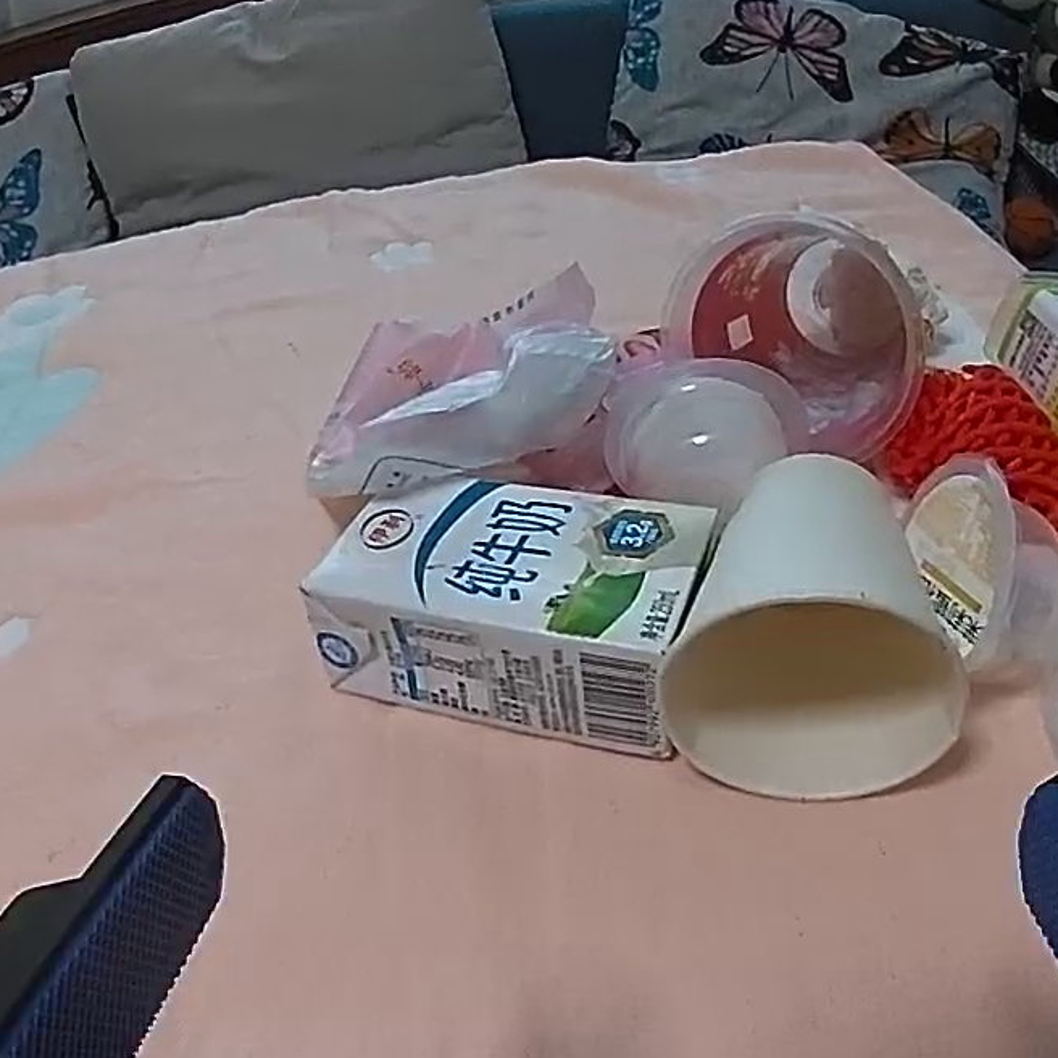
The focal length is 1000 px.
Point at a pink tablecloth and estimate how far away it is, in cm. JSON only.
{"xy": [4, 539], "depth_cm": 36.9}
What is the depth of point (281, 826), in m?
0.250
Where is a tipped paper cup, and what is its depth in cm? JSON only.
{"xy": [818, 652], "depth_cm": 24.0}
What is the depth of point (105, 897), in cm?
8.1
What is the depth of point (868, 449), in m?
0.330
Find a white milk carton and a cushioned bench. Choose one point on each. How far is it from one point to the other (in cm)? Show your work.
White milk carton: at (512, 612), depth ≈ 25.3 cm
Cushioned bench: at (294, 104), depth ≈ 118.0 cm
Offset in the image plane ≈ 67.5 cm
Depth offset = 118.0 − 25.3 = 92.7 cm
Total distance = √(offset in the image plane² + depth offset²) = √(67.5² + 92.7²) = 114.7 cm
